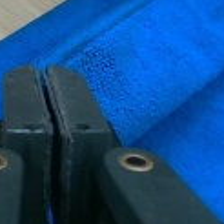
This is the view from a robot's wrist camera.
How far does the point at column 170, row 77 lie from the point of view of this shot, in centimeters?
17.5 cm.
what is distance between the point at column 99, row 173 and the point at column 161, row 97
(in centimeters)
10.1 cm.
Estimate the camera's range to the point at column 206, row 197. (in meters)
0.186 m.
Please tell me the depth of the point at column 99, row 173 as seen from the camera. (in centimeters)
7.4 cm.
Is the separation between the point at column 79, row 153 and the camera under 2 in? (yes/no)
No.
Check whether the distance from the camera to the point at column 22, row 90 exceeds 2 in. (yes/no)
Yes.
